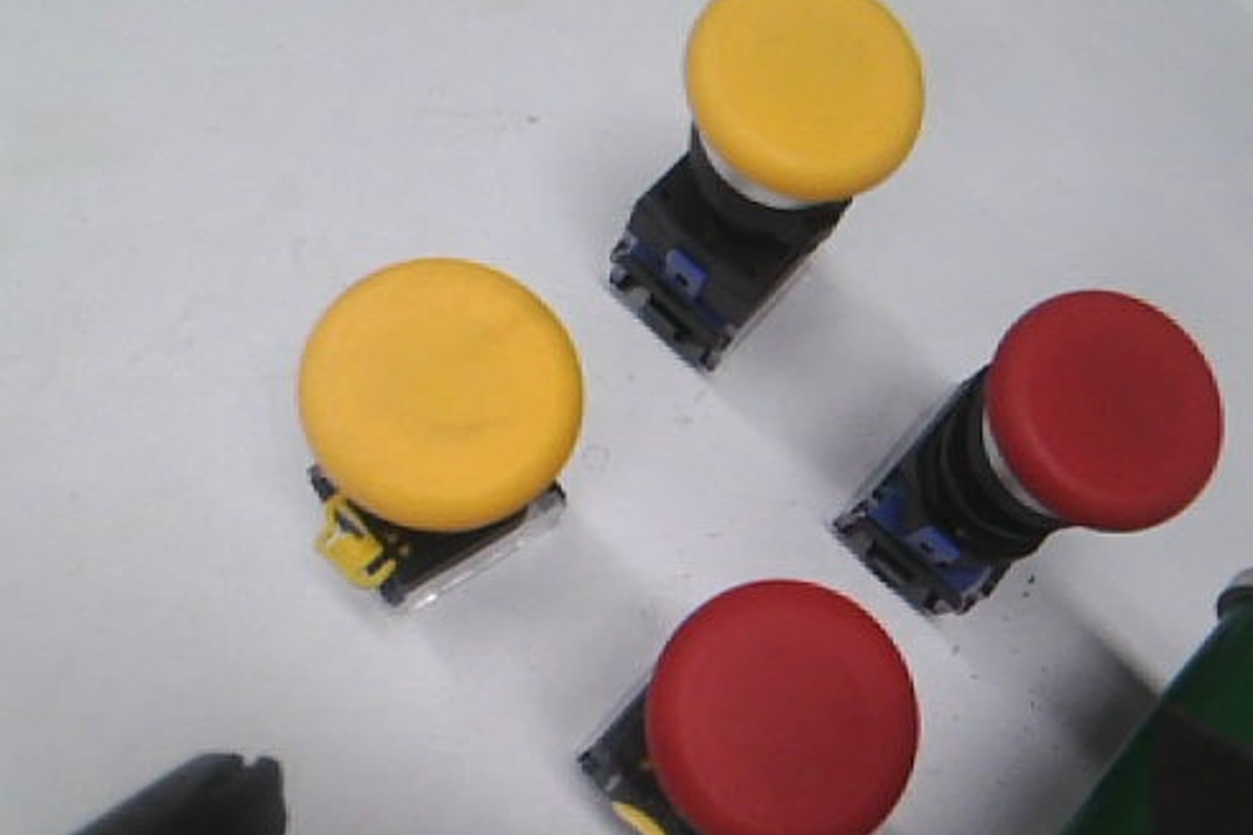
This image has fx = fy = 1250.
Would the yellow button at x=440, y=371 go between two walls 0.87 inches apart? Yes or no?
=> No
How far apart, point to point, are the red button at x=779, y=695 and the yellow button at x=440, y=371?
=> roughly 2.5 inches
